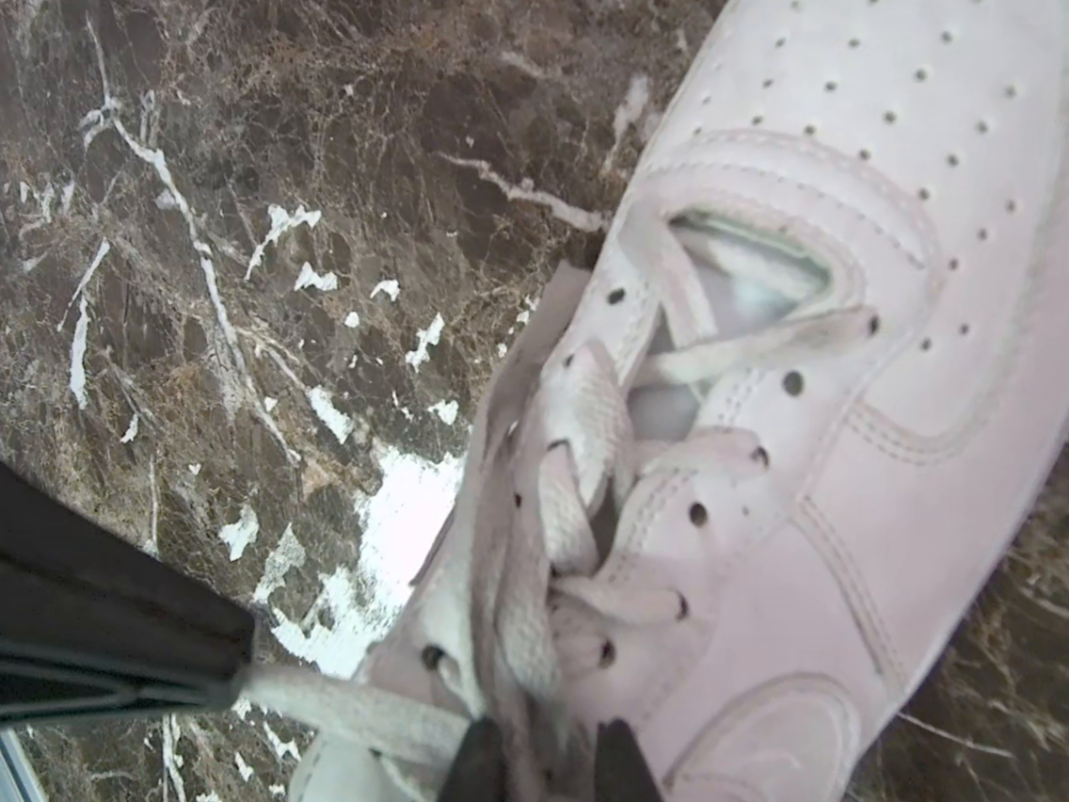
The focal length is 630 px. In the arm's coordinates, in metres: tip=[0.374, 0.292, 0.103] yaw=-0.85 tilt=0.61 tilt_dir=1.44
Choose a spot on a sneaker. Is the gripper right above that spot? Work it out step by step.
Sneaker: pixel (775, 415)
Going straight down, the gripper lands at: (542, 758)
Gap right in the image ≈ 0.031 m
Gap up in the image ≈ 0.047 m
Image right, in the arm's axes = (cos(yaw), sin(yaw)) = (cos(-0.85), sin(-0.85)) = (0.660, -0.751)
Image up, in the arm's axes = (-sin(yaw), cos(yaw)) = (0.751, 0.660)
Move = gap right * image right + gap up * image up = 0.031 * (0.660, -0.751) + 0.047 * (0.751, 0.660) = (0.056, 0.008) m
New position = tip + move = (0.374, 0.292) + (0.056, 0.008) = (0.430, 0.300) m
Length of the move = sqrt(0.056^2 + 0.008^2) = 0.057 m
Lined up (within 0.02 m)? 0.057 >= 0.02, so no
